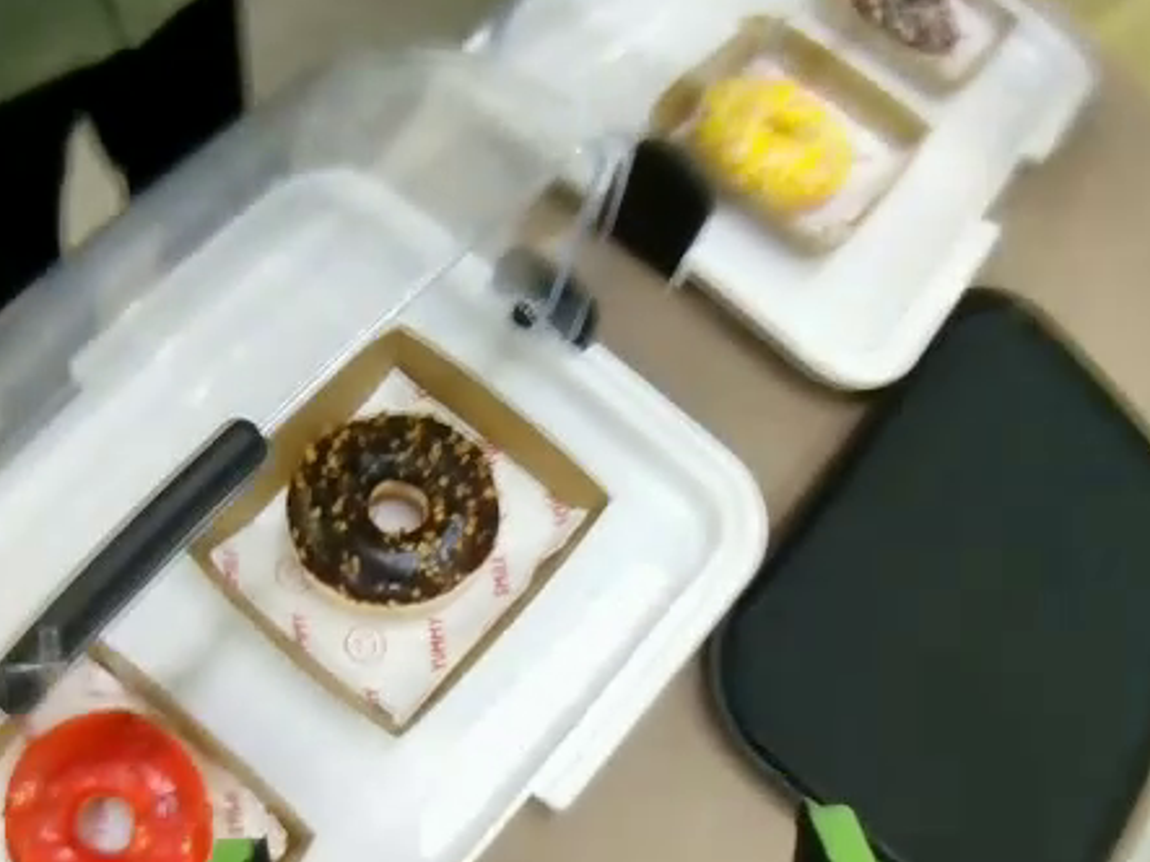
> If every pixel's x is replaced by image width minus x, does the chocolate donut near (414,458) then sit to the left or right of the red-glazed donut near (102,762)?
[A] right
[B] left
[B] left
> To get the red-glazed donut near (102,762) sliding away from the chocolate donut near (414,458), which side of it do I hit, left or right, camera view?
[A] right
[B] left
[A] right
